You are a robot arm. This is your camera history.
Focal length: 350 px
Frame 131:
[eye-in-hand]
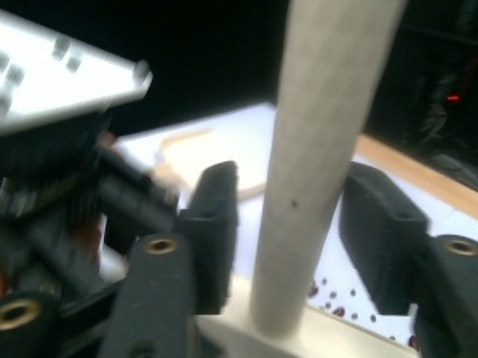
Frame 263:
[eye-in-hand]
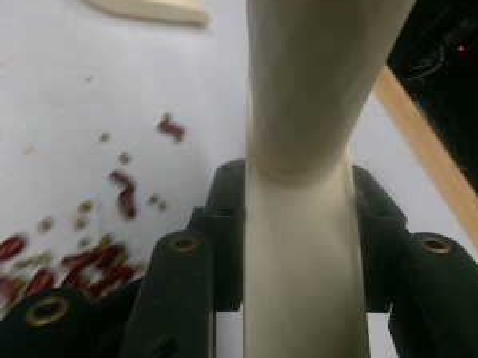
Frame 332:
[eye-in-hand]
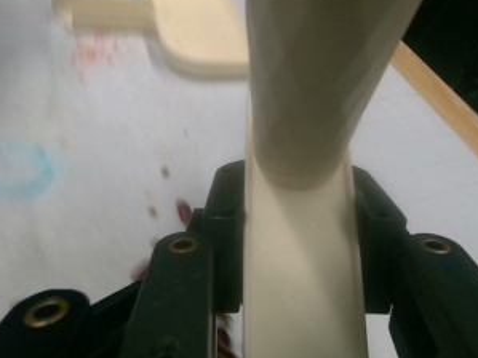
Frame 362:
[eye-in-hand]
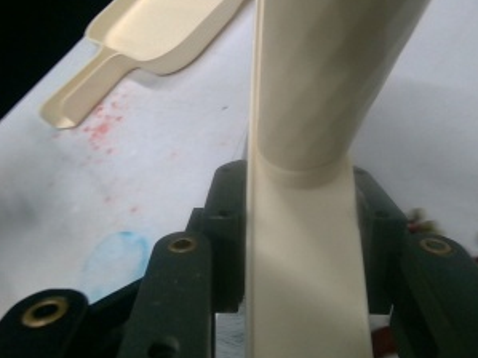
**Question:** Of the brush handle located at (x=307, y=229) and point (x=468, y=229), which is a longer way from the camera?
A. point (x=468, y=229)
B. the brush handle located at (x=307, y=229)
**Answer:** A

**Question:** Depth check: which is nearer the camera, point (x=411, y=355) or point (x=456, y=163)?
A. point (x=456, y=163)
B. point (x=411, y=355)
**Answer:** B

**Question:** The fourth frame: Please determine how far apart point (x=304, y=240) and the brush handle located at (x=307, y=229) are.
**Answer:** 0.3 centimetres

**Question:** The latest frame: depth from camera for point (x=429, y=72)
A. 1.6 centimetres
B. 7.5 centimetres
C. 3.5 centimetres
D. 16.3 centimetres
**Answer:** D

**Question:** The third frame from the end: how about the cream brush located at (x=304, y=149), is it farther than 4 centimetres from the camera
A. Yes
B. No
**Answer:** A

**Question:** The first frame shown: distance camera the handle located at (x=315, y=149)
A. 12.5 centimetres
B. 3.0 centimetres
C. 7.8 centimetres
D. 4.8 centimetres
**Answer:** C

